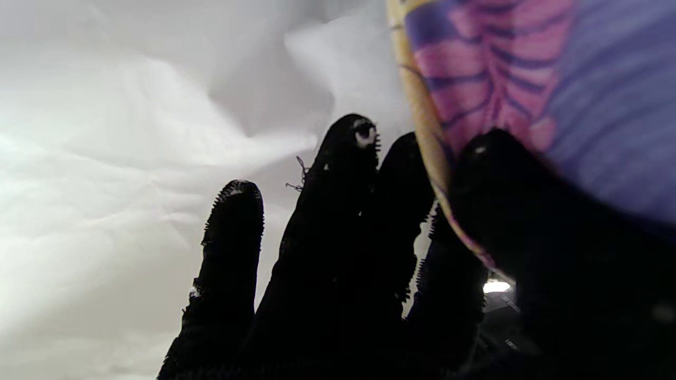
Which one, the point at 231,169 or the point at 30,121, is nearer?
the point at 30,121

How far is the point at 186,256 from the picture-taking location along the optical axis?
0.657 m

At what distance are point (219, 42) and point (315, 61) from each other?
0.816 ft

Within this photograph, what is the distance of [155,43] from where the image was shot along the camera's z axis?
44.6cm

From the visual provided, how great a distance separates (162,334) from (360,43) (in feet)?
2.804

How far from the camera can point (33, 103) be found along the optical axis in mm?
400

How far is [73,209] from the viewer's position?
51.5cm

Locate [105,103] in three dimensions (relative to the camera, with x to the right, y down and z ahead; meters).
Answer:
(-0.357, -0.142, 0.452)

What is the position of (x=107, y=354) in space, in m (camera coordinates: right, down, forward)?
(-0.506, 0.366, 0.644)

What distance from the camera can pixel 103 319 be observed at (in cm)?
62.6

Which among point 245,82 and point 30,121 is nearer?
point 30,121

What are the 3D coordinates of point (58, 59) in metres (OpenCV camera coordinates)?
(-0.376, -0.184, 0.391)

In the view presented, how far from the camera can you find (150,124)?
506 mm

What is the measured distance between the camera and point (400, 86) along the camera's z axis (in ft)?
2.697

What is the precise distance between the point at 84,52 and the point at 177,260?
16.92 inches

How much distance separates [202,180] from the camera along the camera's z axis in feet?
2.053

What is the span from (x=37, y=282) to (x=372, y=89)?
0.857m

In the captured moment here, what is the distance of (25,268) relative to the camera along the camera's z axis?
1.694ft

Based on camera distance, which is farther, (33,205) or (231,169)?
(231,169)

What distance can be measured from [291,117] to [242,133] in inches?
5.51

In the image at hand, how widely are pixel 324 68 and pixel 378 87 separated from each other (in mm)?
173
